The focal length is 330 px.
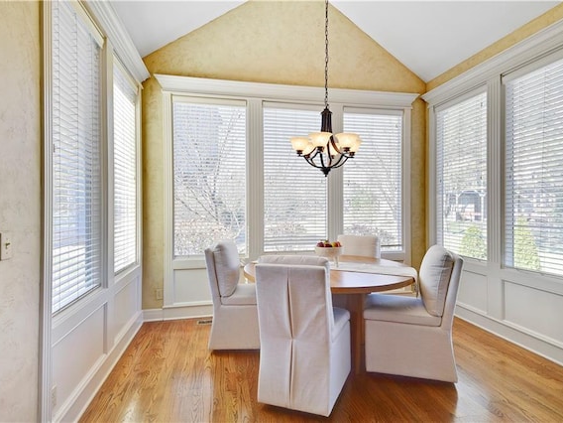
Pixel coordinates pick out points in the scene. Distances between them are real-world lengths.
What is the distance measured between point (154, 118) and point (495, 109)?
12.0 feet

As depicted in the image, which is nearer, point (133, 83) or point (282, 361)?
point (282, 361)

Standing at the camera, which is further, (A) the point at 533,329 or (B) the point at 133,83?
(B) the point at 133,83

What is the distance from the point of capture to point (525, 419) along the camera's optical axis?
1.93 m

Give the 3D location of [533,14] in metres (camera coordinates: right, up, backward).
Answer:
(2.24, 1.75, -2.87)

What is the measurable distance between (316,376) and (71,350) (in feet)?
4.89

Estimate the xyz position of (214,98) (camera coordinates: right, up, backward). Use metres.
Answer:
(-0.78, 1.32, -3.90)

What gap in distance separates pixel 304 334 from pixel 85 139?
6.55 feet

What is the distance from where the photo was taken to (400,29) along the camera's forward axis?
385 cm

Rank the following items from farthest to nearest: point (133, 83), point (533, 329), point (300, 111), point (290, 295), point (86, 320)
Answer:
point (300, 111) → point (133, 83) → point (533, 329) → point (86, 320) → point (290, 295)

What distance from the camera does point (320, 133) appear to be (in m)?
2.66

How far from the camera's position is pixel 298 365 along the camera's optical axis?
1.98 metres

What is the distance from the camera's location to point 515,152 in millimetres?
3100

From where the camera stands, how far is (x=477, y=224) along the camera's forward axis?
11.7 ft

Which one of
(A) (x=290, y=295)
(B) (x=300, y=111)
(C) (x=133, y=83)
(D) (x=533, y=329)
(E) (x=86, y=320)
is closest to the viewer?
(A) (x=290, y=295)

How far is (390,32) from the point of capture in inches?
157

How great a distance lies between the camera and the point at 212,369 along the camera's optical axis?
264 centimetres

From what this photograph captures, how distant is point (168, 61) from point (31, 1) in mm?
2366

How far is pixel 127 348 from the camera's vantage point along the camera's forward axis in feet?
10.1

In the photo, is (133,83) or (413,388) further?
(133,83)

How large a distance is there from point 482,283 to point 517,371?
1.14 m

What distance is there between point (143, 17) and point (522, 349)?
15.2 feet

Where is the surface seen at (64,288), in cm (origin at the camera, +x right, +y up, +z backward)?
(-128, -46, -201)
